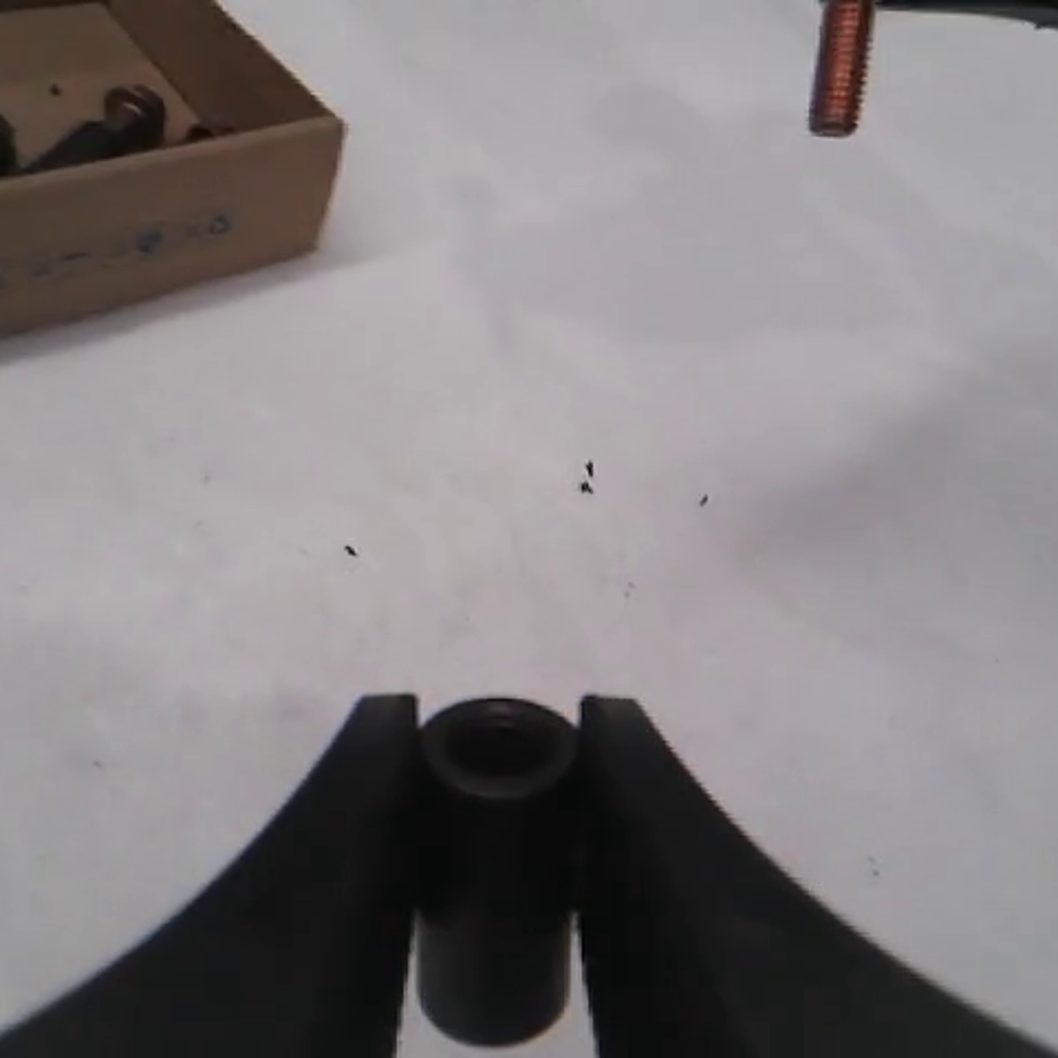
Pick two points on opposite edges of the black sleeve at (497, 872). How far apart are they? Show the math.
Actual size ≈ 1.5 cm
Opposite edges: (422, 870), (576, 875)
Apparent size = √((576 − 422)² + (875 − 870)²) = 154 px
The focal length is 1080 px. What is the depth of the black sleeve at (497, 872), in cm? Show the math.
Depth = focal length × actual size ÷ apparent size = 1080 × 1.5 ÷ 154 = 10.5 cm
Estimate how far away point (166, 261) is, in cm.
32.4
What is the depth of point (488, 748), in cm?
11.0
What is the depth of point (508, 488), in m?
0.331
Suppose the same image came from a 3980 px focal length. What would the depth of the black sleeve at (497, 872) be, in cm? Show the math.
Depth = focal length × actual size ÷ apparent size = 3980 × 1.5 ÷ 154 = 38.8 cm
